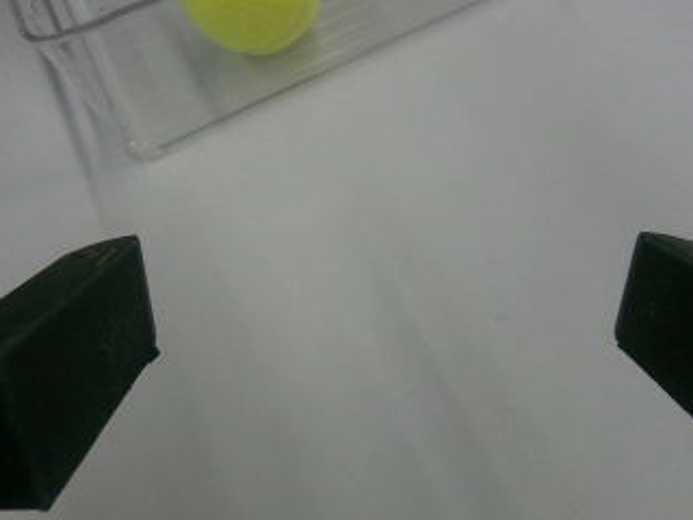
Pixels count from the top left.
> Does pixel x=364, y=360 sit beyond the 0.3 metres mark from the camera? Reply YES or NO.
NO.
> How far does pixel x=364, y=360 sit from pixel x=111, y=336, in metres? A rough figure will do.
0.13 metres.
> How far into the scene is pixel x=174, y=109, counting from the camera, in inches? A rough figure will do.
9 inches.
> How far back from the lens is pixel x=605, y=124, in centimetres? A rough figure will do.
22 centimetres.
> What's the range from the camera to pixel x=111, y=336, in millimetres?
75 millimetres.
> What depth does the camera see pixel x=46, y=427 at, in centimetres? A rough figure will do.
6 centimetres.
